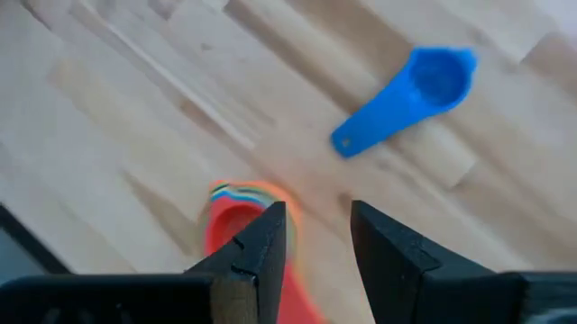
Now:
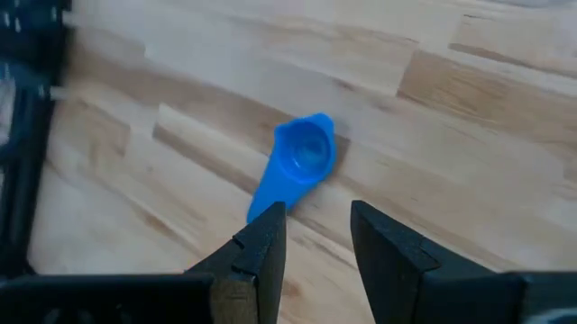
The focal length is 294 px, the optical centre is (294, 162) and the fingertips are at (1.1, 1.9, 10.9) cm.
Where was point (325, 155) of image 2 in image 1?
[454, 90]
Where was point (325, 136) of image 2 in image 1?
[463, 72]
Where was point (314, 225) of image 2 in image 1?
[408, 155]
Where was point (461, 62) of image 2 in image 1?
out of view
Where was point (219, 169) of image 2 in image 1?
[310, 73]
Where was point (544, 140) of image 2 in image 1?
out of view
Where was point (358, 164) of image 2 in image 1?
[470, 110]
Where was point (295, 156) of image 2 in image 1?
[423, 82]
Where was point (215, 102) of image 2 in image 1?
out of view
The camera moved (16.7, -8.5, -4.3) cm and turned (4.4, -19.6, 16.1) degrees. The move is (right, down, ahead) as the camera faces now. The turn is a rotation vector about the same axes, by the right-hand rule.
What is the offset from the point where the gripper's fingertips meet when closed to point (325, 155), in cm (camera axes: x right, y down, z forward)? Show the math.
In image 1: (454, 90)
Lens distortion: small
Corrected for the turn = (454, 90) rotated by (-4.4, 19.6, -16.1) degrees = (579, 28)
Disparity in x = 579 - 325 = 254 px
Pixels from centre = 579 - 294 = 285 px
Depth = (focal length * move right - pixels from centre * move ahead) / disparity = (294 * 16.7 - 285 * (-4.3)) / 254 = (4909.8 - (-1225.5)) / 254 = 6135.3 / 254 = 24.2 cm
Right of the camera = (x - centre x) * depth / focal length = (325 - 294) * 24.2 / 294 = 2.6 cm
Down from the camera = (y - centre y) * depth / focal length = (155 - 162) * 24.2 / 294 = -0.6 cm
Offset = (right, down, depth) - fingertips = (2.6, -0.6, 24.2) - (1.1, 1.9, 10.9) = (1.5, -2.5, 13.3) cm
Between the fingers? no
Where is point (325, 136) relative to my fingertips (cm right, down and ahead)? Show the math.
In image 1: (463, 72)
Lens distortion: small
Corrected for the turn = (463, 72) rotated by (-4.4, 19.6, -16.1) degrees = (584, 3)
Disparity in x = 584 - 325 = 259 px
Pixels from centre = 584 - 294 = 290 px
Depth = (focal length * move right - pixels from centre * move ahead) / disparity = (294 * 16.7 - 290 * (-4.3)) / 259 = (4909.8 - (-1247)) / 259 = 6156.8 / 259 = 23.8 cm
Right of the camera = (x - centre x) * depth / focal length = (325 - 294) * 23.8 / 294 = 2.5 cm
Down from the camera = (y - centre y) * depth / focal length = (136 - 162) * 23.8 / 294 = -2.1 cm
Offset = (right, down, depth) - fingertips = (2.5, -2.1, 23.8) - (1.1, 1.9, 10.9) = (1.4, -4.0, 12.9) cm
Between the fingers? no
